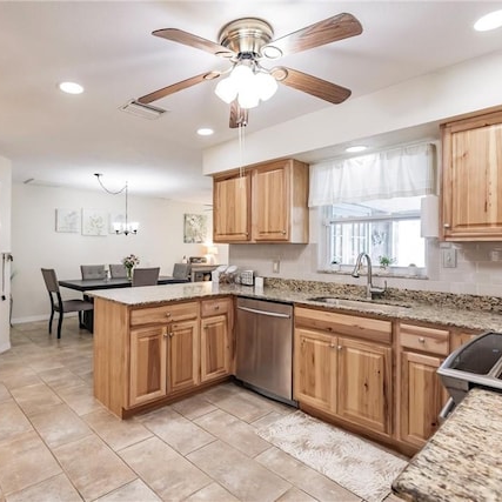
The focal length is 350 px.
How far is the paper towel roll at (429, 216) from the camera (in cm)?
245.1
